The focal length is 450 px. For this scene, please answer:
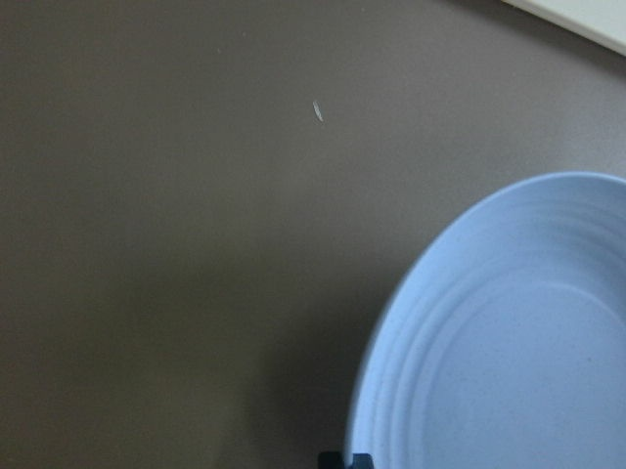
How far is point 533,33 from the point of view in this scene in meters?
0.279

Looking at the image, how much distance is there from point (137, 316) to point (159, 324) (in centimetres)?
1.0

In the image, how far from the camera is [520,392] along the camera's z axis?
209 mm

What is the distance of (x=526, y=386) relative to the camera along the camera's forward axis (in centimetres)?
21.0

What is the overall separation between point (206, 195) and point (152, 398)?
0.091 meters

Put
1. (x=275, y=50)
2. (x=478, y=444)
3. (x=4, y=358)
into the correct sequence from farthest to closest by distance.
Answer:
(x=275, y=50)
(x=478, y=444)
(x=4, y=358)

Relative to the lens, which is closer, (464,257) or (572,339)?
(464,257)

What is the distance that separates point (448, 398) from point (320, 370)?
5.8cm

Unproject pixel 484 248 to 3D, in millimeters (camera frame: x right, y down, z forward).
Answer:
(74, 5, 197)

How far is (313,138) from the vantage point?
0.229m

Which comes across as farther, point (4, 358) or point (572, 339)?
point (572, 339)

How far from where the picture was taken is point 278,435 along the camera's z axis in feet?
0.661

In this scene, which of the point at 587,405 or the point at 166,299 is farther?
the point at 587,405

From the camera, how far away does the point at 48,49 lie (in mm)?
201

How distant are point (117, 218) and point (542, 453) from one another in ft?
0.723

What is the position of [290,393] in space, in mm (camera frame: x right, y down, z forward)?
(-10, 71, 206)

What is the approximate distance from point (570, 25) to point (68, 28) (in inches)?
11.24

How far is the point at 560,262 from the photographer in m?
0.215

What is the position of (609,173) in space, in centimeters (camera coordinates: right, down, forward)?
(18.1, -3.9, 27.7)

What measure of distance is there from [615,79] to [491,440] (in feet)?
0.792

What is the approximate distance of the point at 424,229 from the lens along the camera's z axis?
23.7cm

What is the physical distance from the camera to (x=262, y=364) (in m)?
0.205

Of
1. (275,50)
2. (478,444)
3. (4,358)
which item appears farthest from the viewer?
(275,50)
